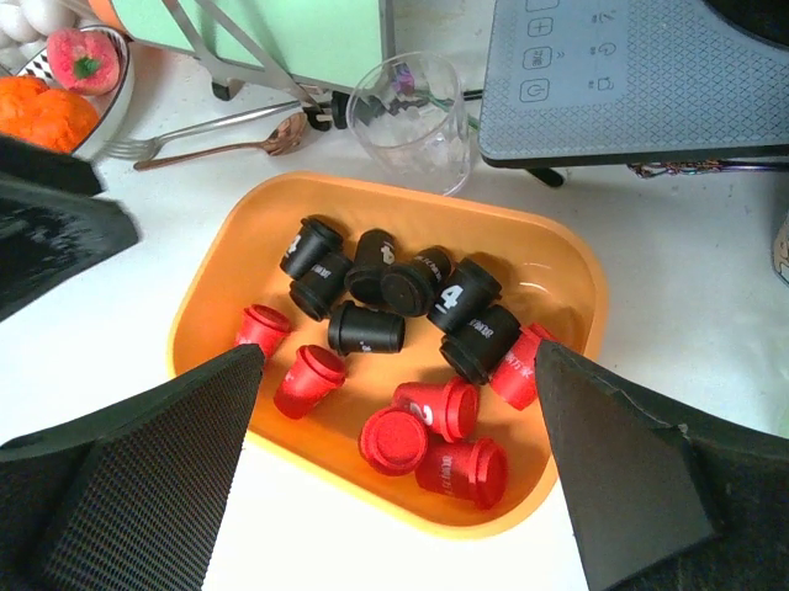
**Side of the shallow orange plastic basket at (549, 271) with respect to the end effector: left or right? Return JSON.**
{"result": "right"}

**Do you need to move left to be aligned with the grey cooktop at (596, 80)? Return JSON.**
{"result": false}

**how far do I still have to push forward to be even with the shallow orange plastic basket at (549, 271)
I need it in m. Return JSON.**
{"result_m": 0.109}

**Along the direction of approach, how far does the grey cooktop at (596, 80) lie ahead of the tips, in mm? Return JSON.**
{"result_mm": 200}

